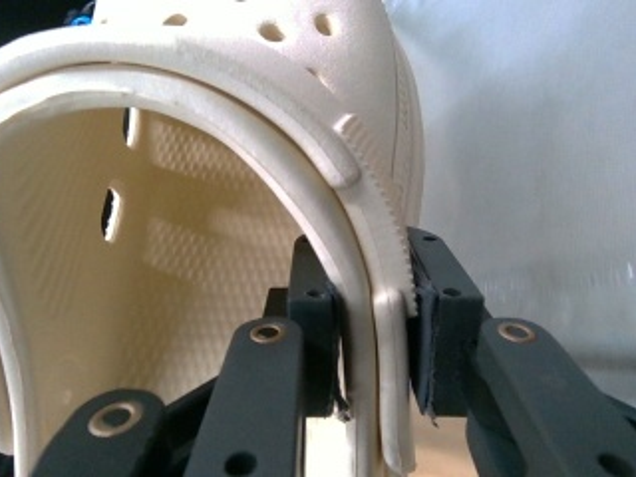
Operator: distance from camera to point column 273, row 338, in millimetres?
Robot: 69 mm.
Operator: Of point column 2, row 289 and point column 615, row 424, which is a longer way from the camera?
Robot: Point column 2, row 289.
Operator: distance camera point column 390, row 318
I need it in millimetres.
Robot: 79 mm.
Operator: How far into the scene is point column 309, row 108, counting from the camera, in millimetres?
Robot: 71 mm.
